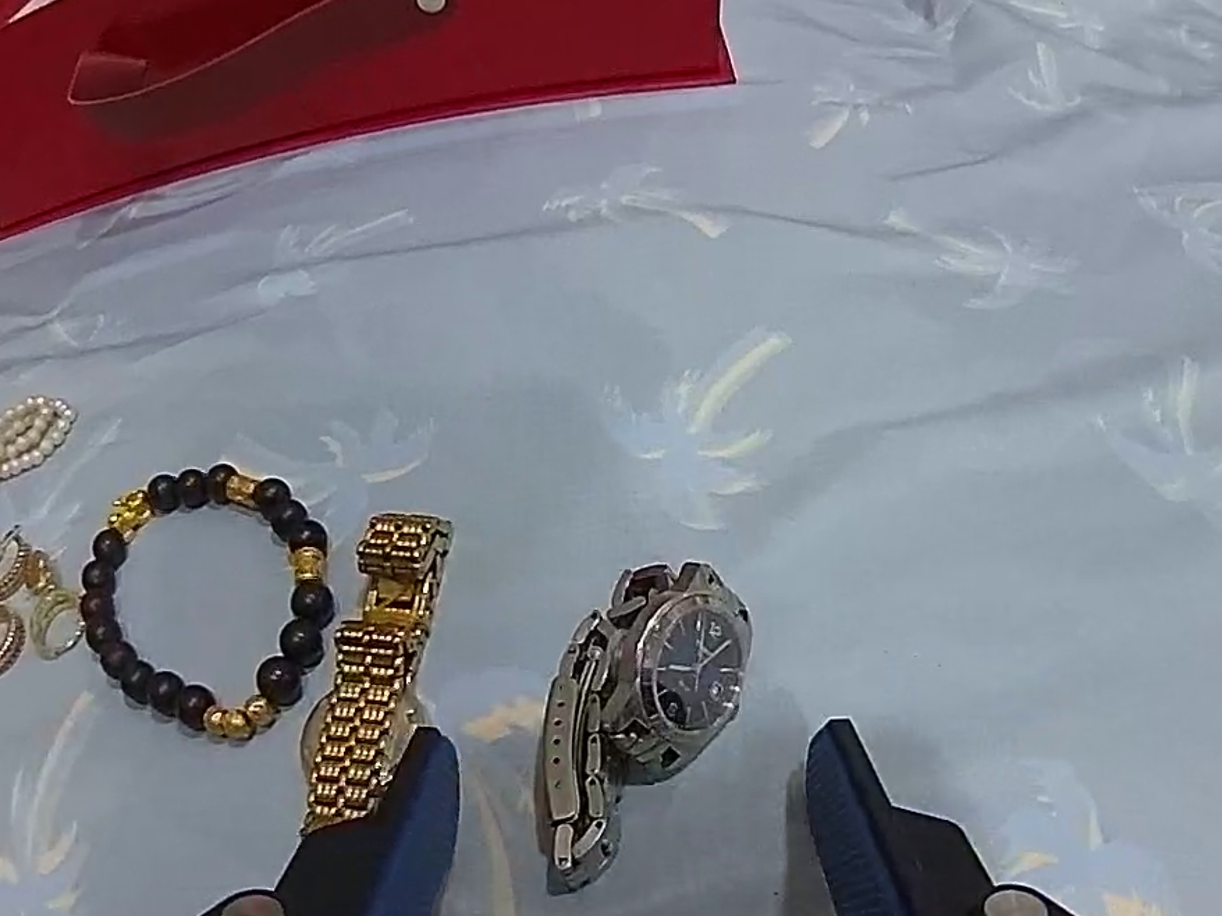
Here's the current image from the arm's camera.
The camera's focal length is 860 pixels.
Would moving the silver watch at (649, 678) rightward in the camera view bring it horizontally closer to the gold watch at (363, 721)?
A: yes B: no
B
Scanning the image left to right, which of the silver watch at (649, 678) or the gold watch at (363, 721) would the arm reach last?
A: the gold watch B: the silver watch
B
